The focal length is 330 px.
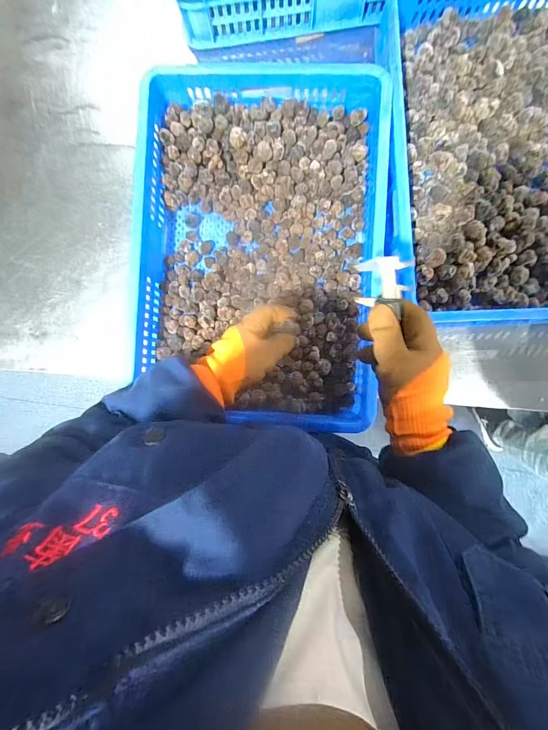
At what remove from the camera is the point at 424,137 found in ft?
1.935

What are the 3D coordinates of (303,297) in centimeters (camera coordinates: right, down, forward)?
(5.3, -12.2, 59.8)

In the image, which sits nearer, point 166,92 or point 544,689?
point 544,689

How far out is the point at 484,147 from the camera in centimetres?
58.3

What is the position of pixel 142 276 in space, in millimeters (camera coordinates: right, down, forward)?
(-221, -149, 554)

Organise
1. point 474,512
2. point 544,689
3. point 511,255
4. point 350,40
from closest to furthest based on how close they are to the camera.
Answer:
point 544,689 → point 474,512 → point 511,255 → point 350,40

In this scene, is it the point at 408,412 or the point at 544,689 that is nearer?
the point at 544,689

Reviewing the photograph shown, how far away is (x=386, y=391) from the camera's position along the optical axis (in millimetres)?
347

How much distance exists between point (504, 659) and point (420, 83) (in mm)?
802

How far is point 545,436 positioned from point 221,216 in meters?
1.077

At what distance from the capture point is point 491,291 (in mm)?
569

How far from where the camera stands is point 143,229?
1.814ft

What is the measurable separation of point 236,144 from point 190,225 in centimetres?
16.1

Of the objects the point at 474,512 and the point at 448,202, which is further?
the point at 448,202

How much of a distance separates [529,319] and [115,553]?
2.306 feet

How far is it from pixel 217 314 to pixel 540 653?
1.765 ft

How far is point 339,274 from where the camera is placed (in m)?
0.596

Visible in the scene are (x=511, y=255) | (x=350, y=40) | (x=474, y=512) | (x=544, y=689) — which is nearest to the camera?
(x=544, y=689)

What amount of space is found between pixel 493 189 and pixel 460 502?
1.807 ft

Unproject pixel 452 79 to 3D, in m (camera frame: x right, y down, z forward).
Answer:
(0.320, -0.511, 0.590)

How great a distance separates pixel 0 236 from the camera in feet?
2.180

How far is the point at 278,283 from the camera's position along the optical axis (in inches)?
23.73

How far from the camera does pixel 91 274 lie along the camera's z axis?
2.128ft
